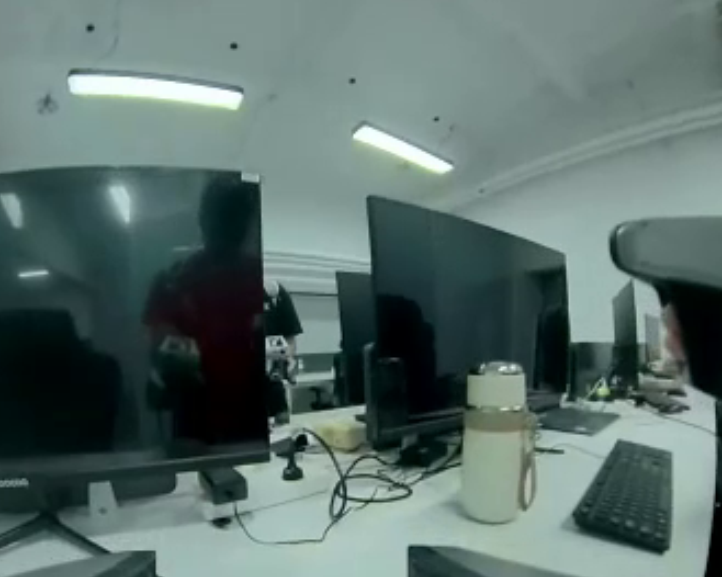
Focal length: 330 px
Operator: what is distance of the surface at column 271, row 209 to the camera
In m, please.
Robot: That's 3.760 m.
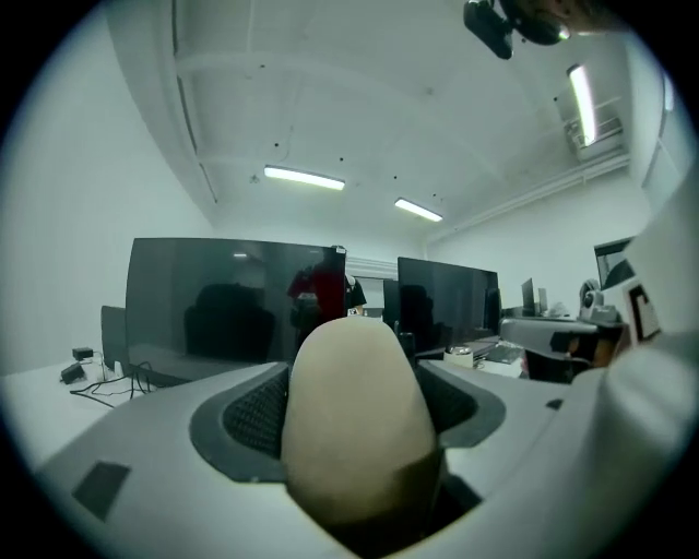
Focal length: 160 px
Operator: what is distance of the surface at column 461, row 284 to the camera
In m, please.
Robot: That's 0.555 m.
